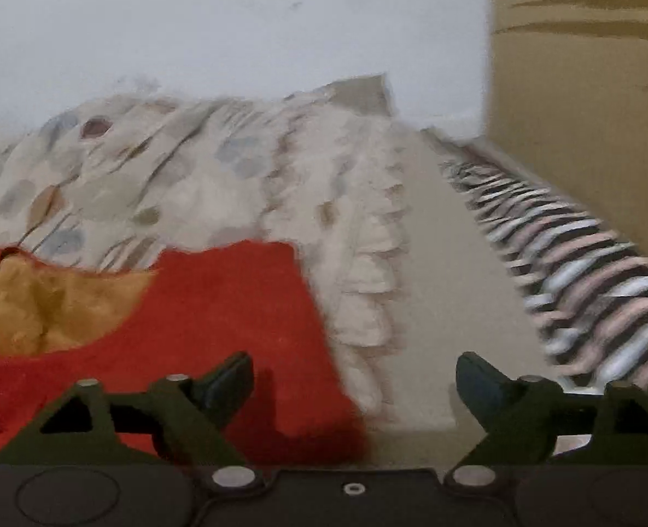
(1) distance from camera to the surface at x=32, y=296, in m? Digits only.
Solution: 0.258
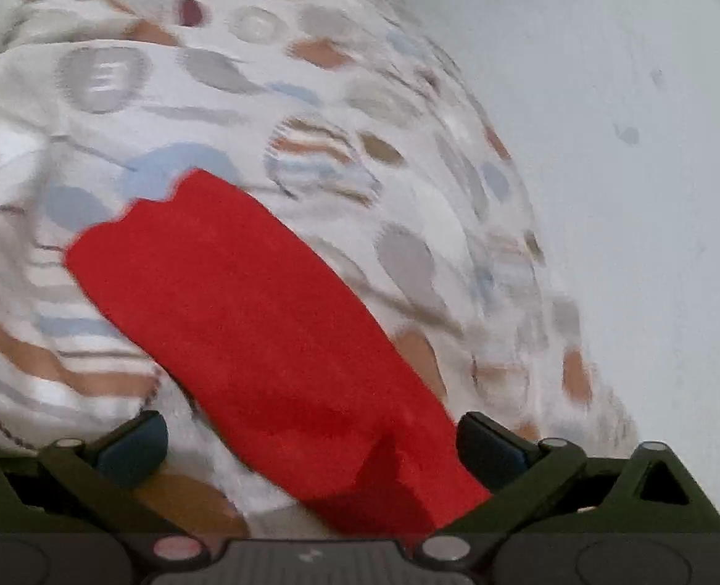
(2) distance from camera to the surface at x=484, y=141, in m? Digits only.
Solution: 0.551
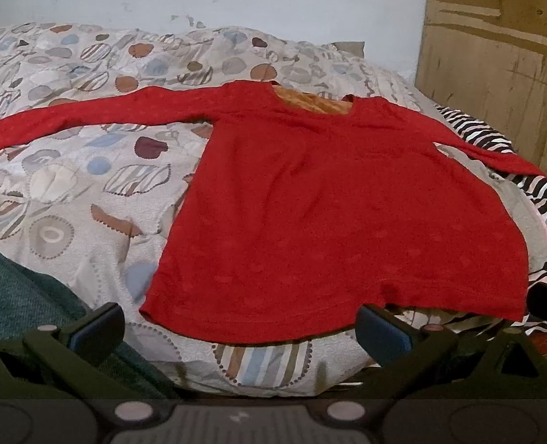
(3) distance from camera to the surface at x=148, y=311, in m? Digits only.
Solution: 0.263
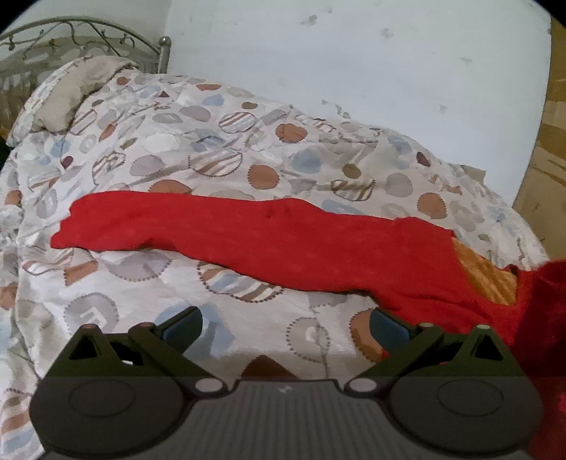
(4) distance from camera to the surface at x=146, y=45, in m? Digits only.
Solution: 1.091
